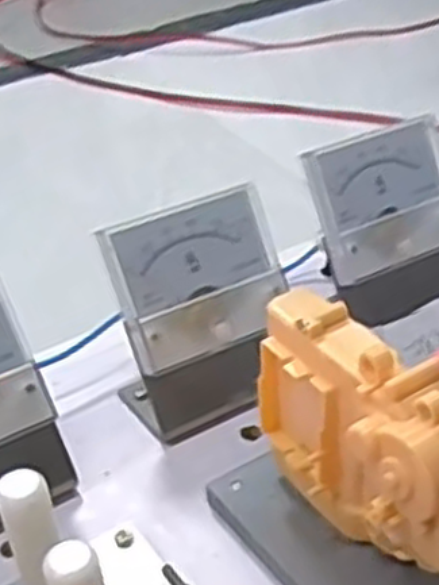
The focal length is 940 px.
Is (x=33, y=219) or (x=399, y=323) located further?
(x=33, y=219)

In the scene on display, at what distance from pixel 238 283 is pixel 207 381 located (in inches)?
1.58

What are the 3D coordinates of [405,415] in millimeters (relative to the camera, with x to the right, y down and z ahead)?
(51, 33, 252)

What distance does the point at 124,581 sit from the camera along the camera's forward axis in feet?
0.984

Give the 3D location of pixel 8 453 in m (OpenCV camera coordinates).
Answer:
(-0.073, 0.056, 0.329)

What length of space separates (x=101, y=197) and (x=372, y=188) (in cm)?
31.9

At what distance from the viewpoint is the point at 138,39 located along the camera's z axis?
0.880 metres

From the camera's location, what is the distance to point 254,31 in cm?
88.7

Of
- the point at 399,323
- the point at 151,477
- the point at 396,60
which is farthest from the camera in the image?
the point at 396,60

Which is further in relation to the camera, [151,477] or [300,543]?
[151,477]

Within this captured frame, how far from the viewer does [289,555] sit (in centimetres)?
30.3

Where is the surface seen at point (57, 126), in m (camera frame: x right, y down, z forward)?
(-0.123, -0.125, 0.751)

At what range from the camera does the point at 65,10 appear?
95.9 cm

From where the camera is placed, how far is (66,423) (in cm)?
37.3

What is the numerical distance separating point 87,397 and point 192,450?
55 mm

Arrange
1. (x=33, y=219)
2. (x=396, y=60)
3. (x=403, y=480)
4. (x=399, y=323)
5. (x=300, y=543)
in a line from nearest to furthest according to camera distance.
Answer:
(x=403, y=480) < (x=300, y=543) < (x=399, y=323) < (x=33, y=219) < (x=396, y=60)

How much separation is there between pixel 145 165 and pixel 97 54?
198 millimetres

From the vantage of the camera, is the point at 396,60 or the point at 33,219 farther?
the point at 396,60

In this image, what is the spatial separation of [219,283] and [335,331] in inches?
3.58

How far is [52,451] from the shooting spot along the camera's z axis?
33.6 cm

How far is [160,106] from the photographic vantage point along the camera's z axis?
2.534ft

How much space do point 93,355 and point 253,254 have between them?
0.276 ft

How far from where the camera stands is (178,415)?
1.176 ft
